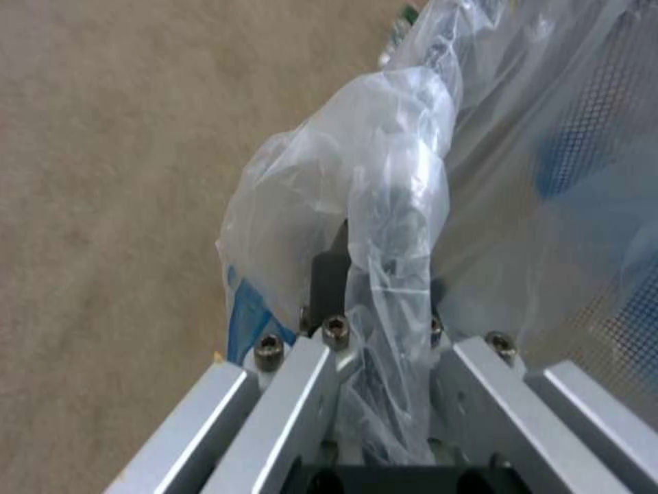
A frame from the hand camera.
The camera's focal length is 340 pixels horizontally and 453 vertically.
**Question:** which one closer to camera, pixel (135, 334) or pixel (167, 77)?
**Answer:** pixel (135, 334)

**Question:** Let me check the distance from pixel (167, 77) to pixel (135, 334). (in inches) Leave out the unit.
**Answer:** 12

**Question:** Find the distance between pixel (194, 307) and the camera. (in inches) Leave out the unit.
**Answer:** 16

